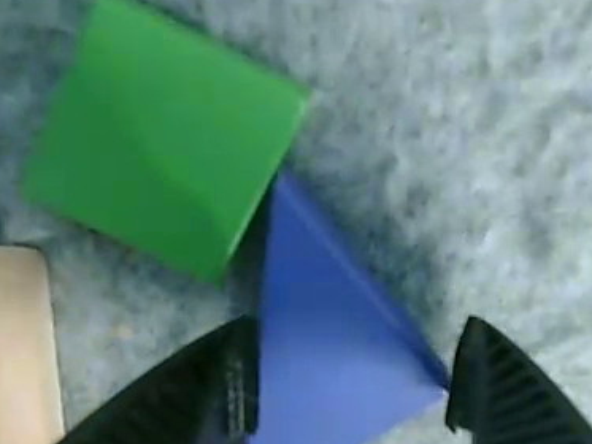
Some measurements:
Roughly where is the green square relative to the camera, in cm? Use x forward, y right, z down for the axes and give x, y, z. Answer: 11.0, -2.2, -1.1
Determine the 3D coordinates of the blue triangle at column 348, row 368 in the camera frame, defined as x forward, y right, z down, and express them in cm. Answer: 11.7, 0.6, 2.7
